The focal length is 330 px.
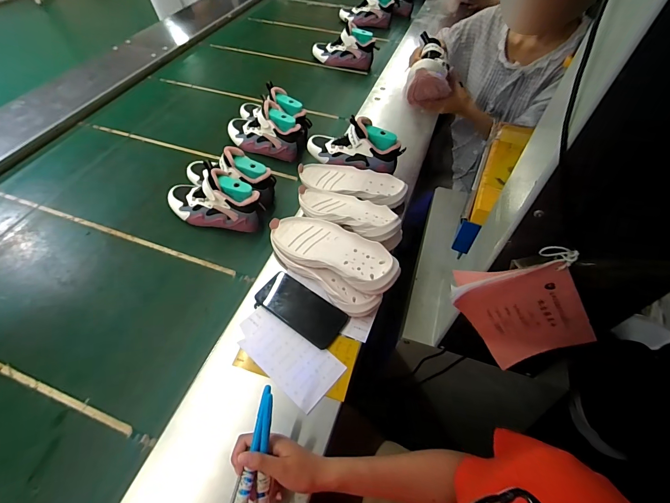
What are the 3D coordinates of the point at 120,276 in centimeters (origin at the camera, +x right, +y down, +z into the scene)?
(-43.8, 5.0, 67.9)

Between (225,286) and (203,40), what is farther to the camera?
(203,40)

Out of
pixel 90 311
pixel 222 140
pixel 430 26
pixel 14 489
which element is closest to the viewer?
pixel 14 489

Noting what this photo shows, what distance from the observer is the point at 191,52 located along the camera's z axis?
1258 mm

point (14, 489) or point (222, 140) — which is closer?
point (14, 489)

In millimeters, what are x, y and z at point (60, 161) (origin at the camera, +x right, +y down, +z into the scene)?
(-735, -240, 889)

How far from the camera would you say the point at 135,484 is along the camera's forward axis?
45.4 centimetres

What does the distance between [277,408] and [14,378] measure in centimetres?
45.2

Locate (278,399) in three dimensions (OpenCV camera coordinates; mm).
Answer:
(-87, 229, 516)

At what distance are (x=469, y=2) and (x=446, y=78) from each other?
92.0 cm

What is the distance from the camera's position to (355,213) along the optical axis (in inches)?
27.02

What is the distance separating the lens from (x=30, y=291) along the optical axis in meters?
0.664

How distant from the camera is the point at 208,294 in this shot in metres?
0.659

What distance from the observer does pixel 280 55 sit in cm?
127.9

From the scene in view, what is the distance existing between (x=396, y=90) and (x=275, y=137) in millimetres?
437

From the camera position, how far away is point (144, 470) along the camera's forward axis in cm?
46.4

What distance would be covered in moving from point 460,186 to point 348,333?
2.207 ft

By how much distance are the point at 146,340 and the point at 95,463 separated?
0.186 metres

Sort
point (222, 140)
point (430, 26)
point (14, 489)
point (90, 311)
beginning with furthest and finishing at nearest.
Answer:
point (430, 26), point (222, 140), point (90, 311), point (14, 489)

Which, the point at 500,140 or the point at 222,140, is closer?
the point at 500,140

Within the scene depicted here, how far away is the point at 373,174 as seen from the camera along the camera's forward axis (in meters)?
0.787

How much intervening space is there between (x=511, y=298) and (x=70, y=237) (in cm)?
88.1

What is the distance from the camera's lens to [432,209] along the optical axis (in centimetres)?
82.2
